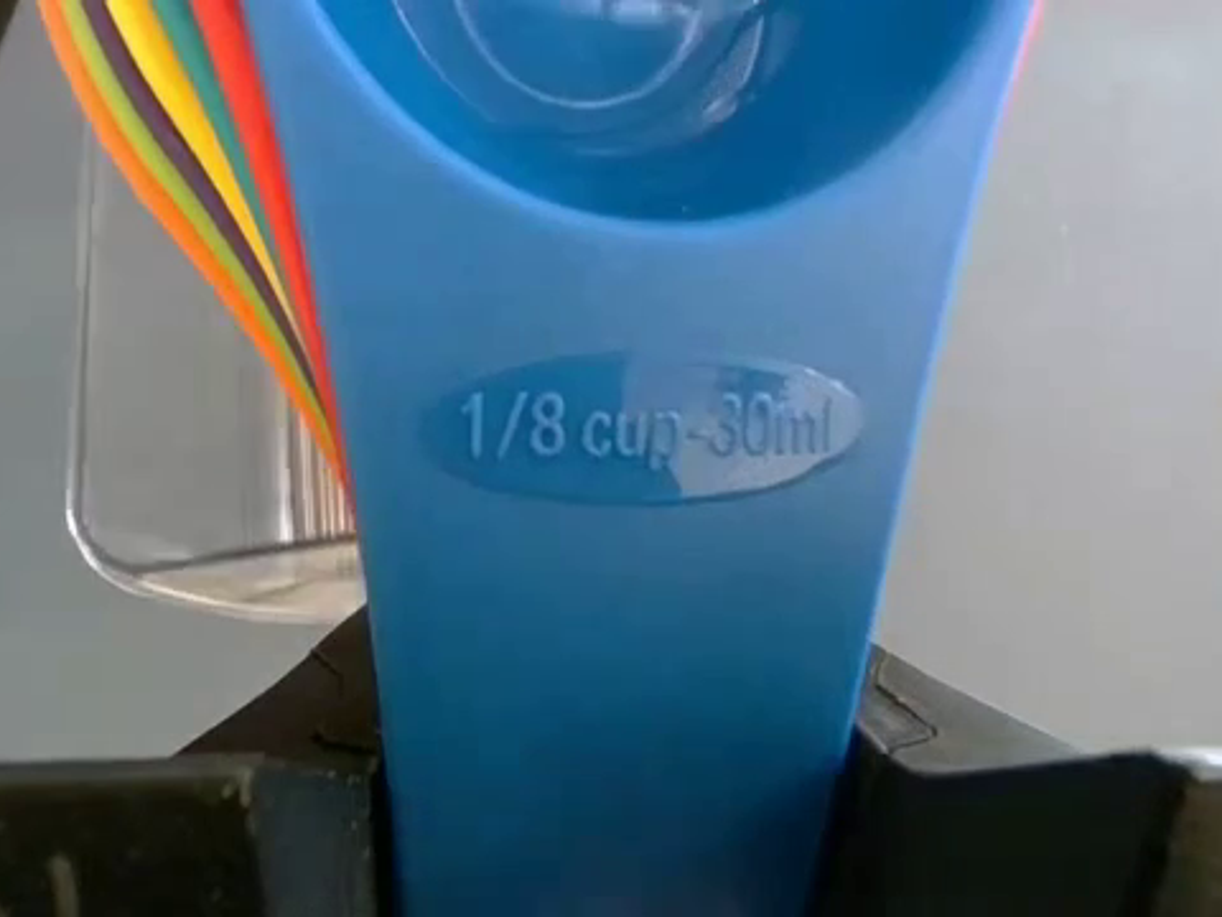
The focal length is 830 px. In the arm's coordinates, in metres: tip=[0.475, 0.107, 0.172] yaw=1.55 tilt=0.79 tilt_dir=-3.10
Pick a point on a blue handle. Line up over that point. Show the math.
Blue handle: at (635, 510)
Spot straight below the gripper: (598, 604)
Gap right in the picture ≈ 0.000 m
Gap up in the picture ≈ -0.008 m (measured parallel to the ground, though from here the point appears above the landing spot)
Picture right, in the arm's axes = (cos(yaw), sin(yaw)) = (cos(1.55), sin(1.55)) = (0.021, 1.000)
Picture up, in the arm's axes = (-sin(yaw), cos(yaw)) = (-1.000, 0.021)
Move = gap right × picture right + gap up × picture up = 0.000 × (0.021, 1.000) + (-0.008) × (-1.000, 0.021) = (0.008, 0.000) m
Target = tip + move = (0.475, 0.107) + (0.008, 0.000) = (0.483, 0.107) m
Distance to move = √(0.008² + 0.000²) = 0.008 m
Lined up already (within 0.02 m)? 0.008 < 0.02, so yes
